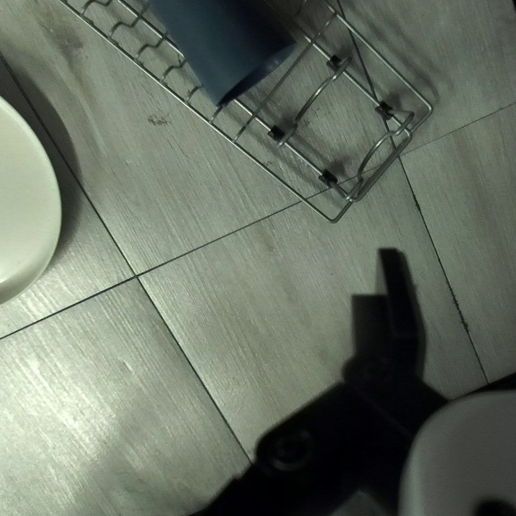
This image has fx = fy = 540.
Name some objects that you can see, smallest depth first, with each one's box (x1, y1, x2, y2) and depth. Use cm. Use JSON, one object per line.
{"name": "dark blue cup", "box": [151, 0, 294, 106], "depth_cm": 42.1}
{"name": "metal wire dish rack", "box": [60, 0, 433, 223], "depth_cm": 54.4}

